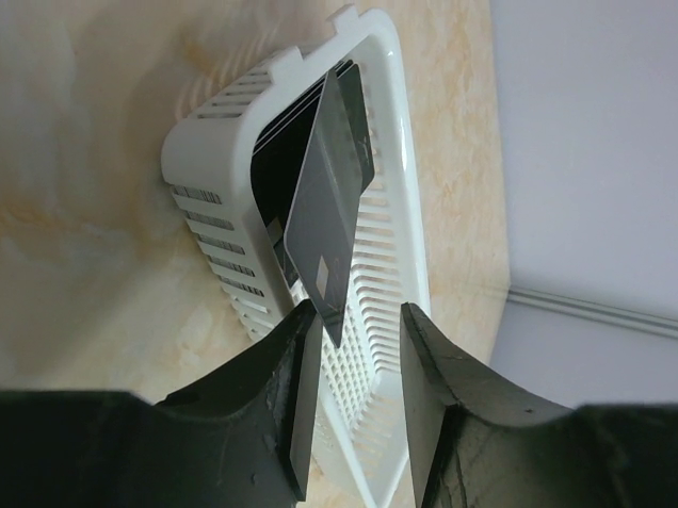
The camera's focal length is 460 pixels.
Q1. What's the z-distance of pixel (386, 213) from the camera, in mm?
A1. That's 232 mm.

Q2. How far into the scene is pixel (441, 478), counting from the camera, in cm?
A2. Pixel (441, 478) sits about 7.1 cm away.

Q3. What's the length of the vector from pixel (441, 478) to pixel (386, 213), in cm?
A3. My estimate is 17.0 cm.

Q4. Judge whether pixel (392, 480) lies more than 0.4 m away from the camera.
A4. Nope

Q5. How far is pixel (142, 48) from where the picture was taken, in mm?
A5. Depth: 131 mm.

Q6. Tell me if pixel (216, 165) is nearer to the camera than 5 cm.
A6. Nope

